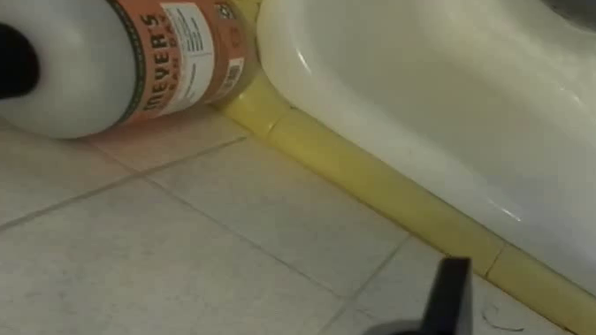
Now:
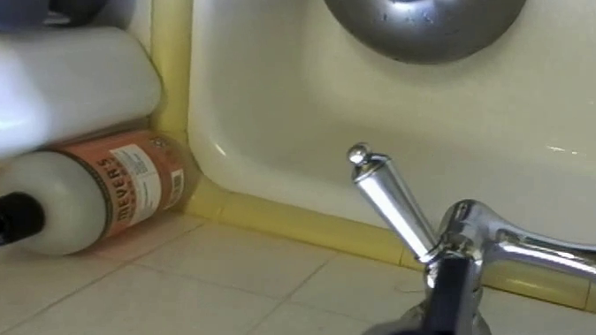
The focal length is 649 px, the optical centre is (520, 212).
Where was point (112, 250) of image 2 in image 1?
[120, 146]
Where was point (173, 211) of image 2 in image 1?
[211, 107]
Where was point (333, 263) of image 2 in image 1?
[406, 252]
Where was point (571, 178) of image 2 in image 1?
out of view
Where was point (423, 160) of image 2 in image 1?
[524, 137]
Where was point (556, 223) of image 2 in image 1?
out of view
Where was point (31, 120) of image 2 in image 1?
out of view
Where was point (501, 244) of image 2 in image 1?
out of view
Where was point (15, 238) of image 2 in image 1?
out of view
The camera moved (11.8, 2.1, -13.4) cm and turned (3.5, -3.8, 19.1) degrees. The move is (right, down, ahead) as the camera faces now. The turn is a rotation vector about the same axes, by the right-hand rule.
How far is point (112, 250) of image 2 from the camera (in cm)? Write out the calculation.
In image 1: (120, 146)
Lens distortion: small
Without the rotation = (120, 146) rotated by (-3.5, 3.8, -19.1) degrees = (183, 309)
Parallax in x = 183 − 112 = 71 px
Pixels from centre = 183 − 520 = -337 px
Depth = (focal length × move right − pixels from centre × move ahead) / parallax = (649 × 11.8 − (-337) × (-13.4)) / 71 = (7658.2 − 4515.8) / 71 = 3142.4 / 71 = 44.3 cm
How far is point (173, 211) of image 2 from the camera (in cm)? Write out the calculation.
In image 1: (211, 107)
Lens distortion: small
Without the rotation = (211, 107) rotated by (-3.5, 3.8, -19.1) degrees = (252, 245)
Parallax in x = 252 − 173 = 79 px
Pixels from centre = 252 − 520 = -268 px
Depth = (focal length × move right − pixels from centre × move ahead) / parallax = (649 × 11.8 − (-268) × (-13.4)) / 79 = (7658.2 − 3591.2) / 79 = 4067 / 79 = 51.5 cm
